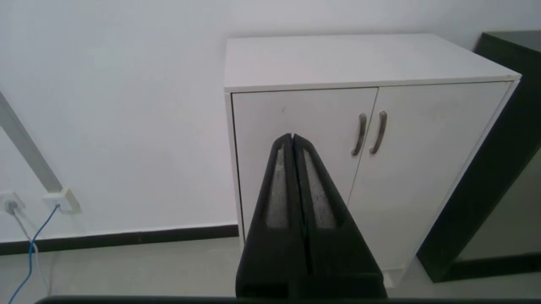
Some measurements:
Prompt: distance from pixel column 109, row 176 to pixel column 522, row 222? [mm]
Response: 1262 millimeters

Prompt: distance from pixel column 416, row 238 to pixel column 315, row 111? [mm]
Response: 552 millimeters

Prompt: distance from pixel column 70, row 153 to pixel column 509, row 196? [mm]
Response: 1200 millimeters

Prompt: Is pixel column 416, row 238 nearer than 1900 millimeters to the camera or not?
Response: Yep

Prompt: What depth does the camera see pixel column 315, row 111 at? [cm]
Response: 48.0 centimeters

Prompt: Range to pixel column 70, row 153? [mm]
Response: 818 millimeters

